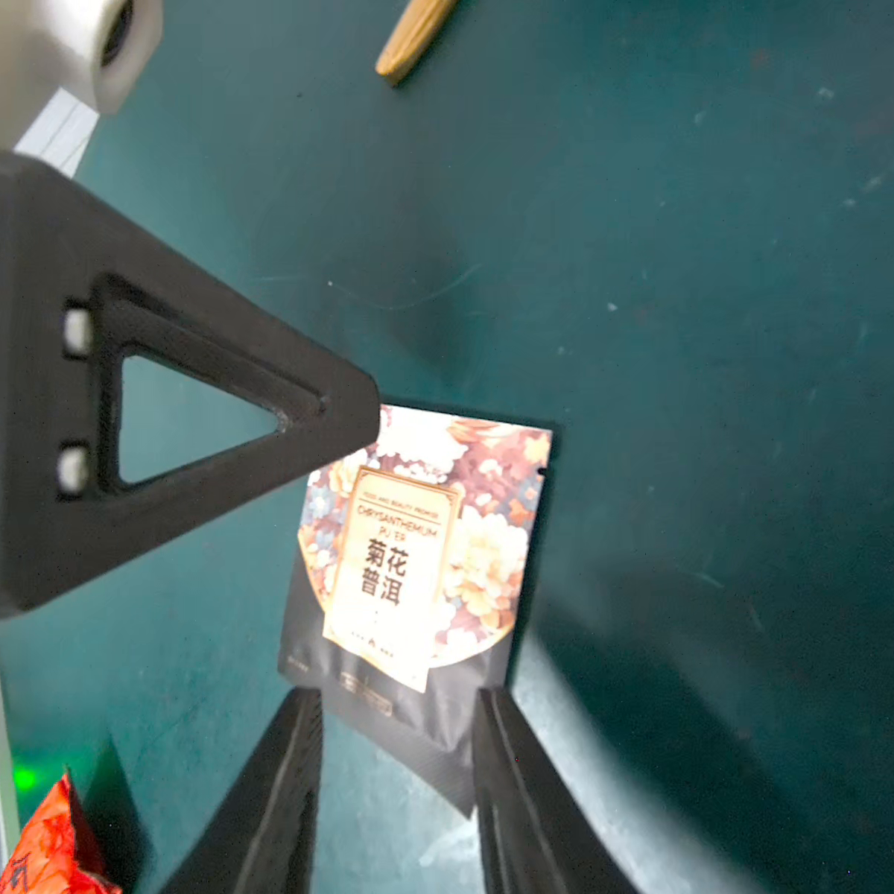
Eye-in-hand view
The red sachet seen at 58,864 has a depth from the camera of 19.7 cm.
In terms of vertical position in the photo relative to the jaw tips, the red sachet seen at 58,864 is further down.
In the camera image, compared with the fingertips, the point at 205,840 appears lower.
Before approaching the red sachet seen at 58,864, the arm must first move 12.9 cm to the left and 14.1 cm down.
